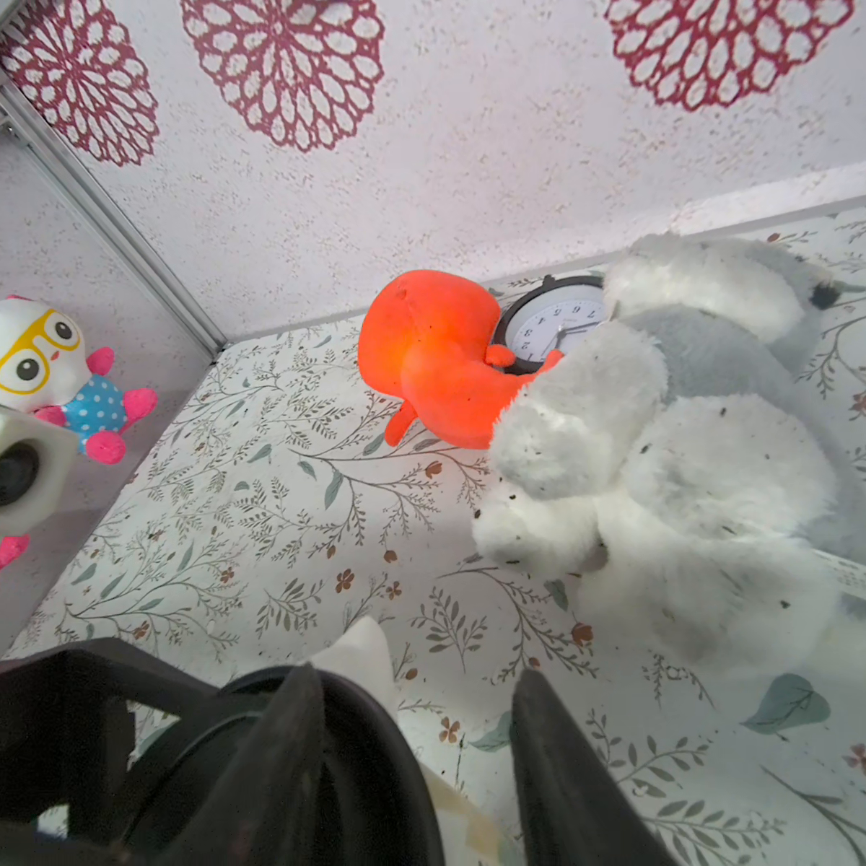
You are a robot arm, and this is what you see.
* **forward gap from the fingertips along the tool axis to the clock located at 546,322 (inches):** 13.4
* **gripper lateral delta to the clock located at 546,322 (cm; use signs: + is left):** -10.5
